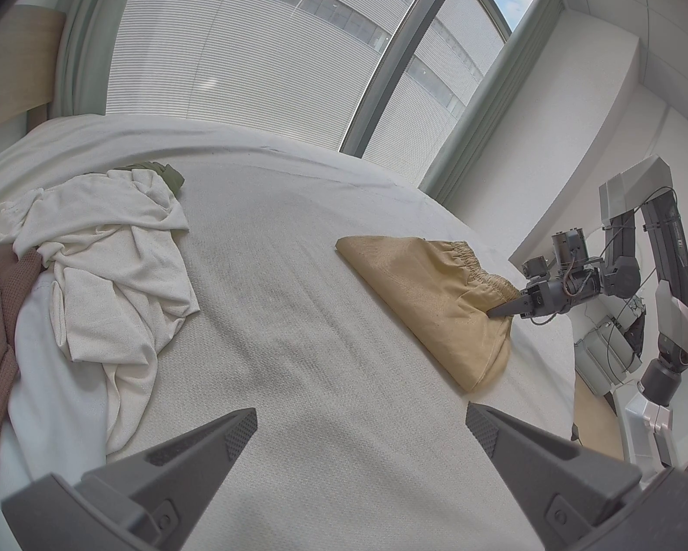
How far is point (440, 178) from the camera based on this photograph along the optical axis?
167.0cm

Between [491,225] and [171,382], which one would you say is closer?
[171,382]

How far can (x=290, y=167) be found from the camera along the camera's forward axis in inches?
21.80

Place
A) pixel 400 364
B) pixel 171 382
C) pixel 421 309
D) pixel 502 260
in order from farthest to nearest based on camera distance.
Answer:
pixel 502 260 > pixel 421 309 > pixel 400 364 > pixel 171 382

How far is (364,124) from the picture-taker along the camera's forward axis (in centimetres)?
123.7

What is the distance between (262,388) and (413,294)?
19.7cm

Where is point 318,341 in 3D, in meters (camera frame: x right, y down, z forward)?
(-0.023, 0.059, 0.195)

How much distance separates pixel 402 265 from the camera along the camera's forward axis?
306 millimetres

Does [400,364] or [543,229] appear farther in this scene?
[543,229]

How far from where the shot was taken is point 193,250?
0.213m

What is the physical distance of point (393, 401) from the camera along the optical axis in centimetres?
17.3

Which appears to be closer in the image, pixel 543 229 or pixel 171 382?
pixel 171 382

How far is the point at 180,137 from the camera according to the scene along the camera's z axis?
18.69 inches

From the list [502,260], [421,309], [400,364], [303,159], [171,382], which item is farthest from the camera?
[502,260]

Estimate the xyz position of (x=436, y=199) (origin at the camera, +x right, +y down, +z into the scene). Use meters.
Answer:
(0.789, -0.669, 1.814)

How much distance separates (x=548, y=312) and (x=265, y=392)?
1.279ft

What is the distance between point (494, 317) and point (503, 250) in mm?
1772

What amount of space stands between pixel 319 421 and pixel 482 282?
329 mm

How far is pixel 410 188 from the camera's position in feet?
3.799

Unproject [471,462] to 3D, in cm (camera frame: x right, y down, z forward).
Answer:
(11.3, 16.4, 14.1)

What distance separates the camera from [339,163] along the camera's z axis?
2.814 feet

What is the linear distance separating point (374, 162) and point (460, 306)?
1.449 metres

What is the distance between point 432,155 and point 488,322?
1.769 metres
